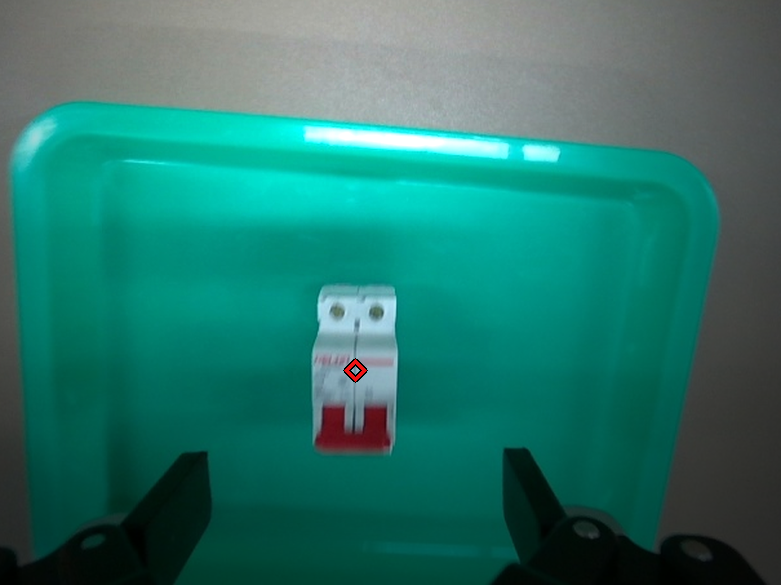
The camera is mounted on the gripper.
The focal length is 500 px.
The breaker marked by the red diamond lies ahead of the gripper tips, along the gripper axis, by 4.9 centimetres.
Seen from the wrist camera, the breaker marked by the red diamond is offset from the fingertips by 0.3 centimetres to the left.
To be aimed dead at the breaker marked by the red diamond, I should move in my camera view up.
